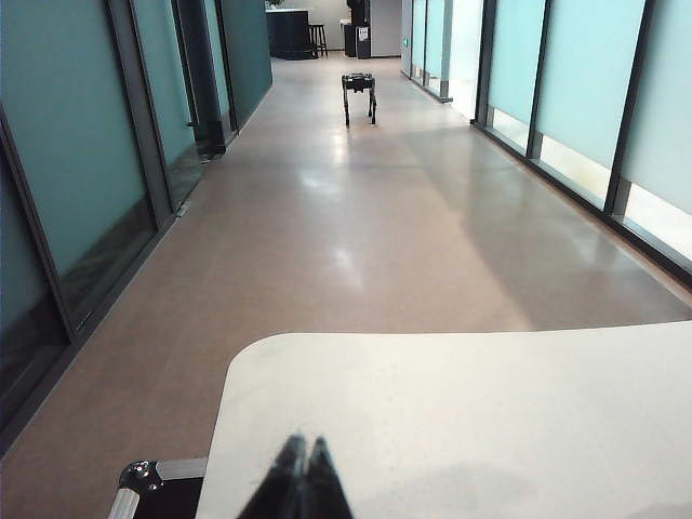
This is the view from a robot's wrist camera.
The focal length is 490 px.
<question>Next: the surface at column 91, row 366 or the surface at column 172, row 195, which is closer to the camera?</question>
<answer>The surface at column 91, row 366</answer>
<question>Estimate how far from the lens the surface at column 659, row 223 is. Give it in meters.</question>
<answer>Roughly 2.26 metres</answer>
<question>is the surface at column 193, row 68 more distant from the lens than the surface at column 7, row 262</question>
<answer>Yes</answer>
<question>Give me the range from the camera to the surface at column 522, row 247. Give it in meters.</question>
<answer>Roughly 2.38 metres</answer>
<question>Camera distance of the surface at column 480, row 341 in meters?</question>
<answer>Roughly 0.42 metres</answer>
